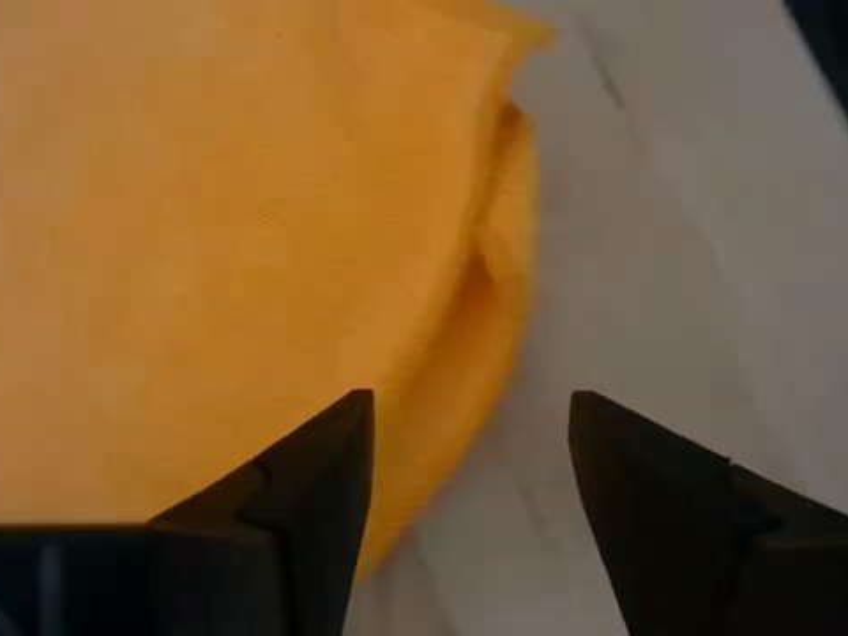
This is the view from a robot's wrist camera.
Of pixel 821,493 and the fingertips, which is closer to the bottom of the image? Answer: pixel 821,493
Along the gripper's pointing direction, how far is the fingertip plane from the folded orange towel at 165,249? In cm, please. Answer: 5
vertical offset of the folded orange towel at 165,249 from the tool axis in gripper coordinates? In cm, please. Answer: 2 up
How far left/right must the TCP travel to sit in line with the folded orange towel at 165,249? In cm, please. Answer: 8 left
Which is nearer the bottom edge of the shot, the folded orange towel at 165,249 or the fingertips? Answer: the fingertips
